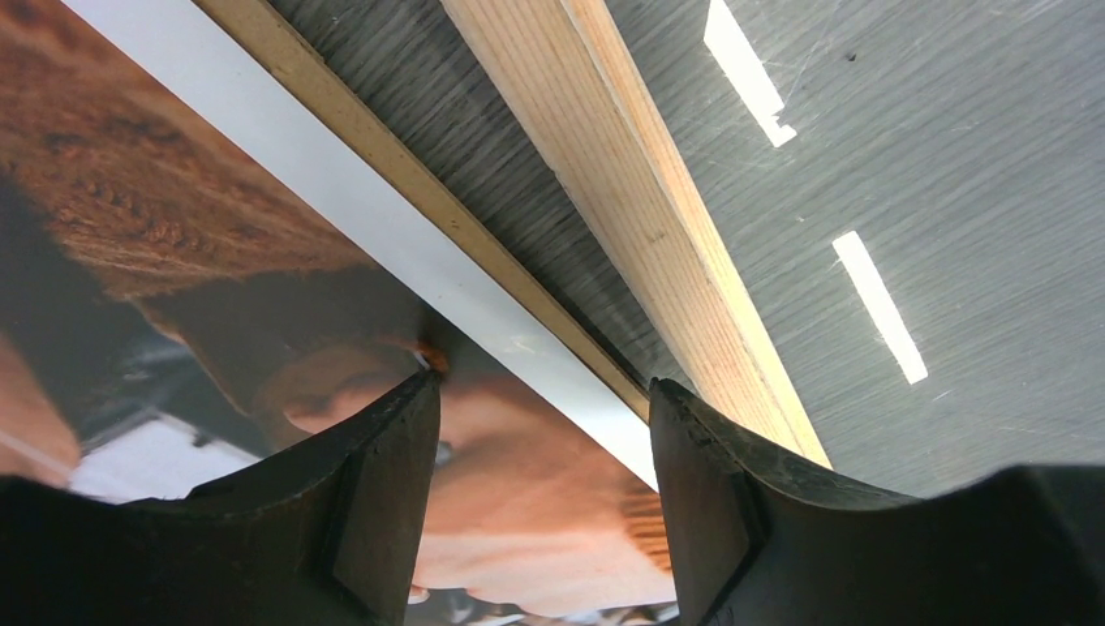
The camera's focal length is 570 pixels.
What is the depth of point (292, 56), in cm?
9.7
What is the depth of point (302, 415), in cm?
15.7
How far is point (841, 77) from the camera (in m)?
0.109
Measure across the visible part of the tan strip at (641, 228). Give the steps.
Actual span ≈ 2.3 cm
Edges: (605, 252), (696, 192)
Span in the image = √((696 − 605)² + (252 − 192)²) = 109 px
